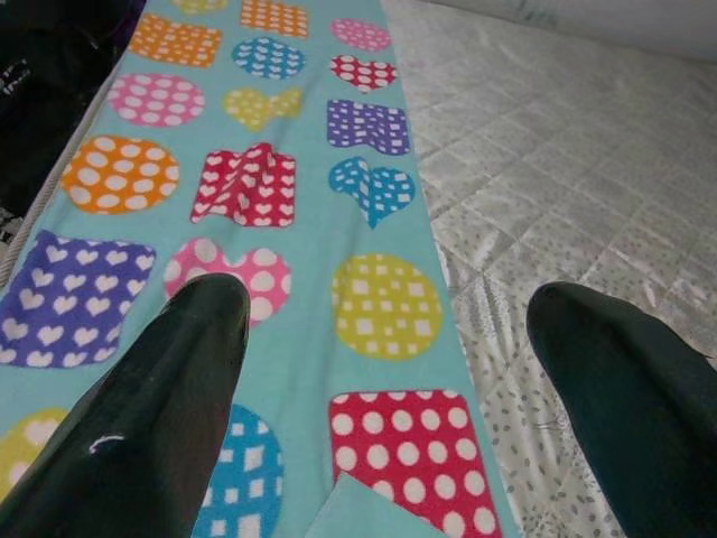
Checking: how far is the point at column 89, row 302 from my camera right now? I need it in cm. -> 28.6
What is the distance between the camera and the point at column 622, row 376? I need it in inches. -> 2.8
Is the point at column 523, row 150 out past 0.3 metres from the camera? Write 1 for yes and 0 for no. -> 1
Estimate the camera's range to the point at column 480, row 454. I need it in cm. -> 28.1
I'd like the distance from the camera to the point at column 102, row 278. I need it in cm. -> 29.9
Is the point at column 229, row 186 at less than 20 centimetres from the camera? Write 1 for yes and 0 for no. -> 0
